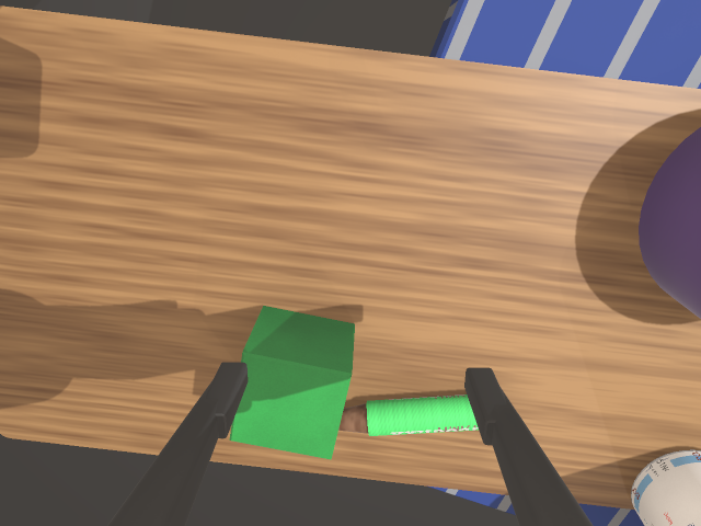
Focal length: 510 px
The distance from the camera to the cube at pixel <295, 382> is 8.4 inches.
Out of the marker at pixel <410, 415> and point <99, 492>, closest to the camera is the marker at pixel <410, 415>.
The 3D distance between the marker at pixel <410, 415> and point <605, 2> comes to 7.8 inches.
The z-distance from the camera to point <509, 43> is 8.1 inches.
